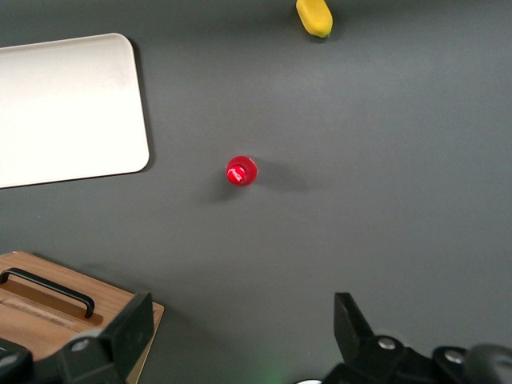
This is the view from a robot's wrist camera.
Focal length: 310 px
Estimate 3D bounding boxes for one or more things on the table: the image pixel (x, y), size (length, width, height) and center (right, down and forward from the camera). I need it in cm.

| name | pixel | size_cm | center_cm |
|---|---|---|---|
| red bottle | [241, 170] | [4.7, 4.5, 15.8] | [-2.1, -4.0, 55.0] |

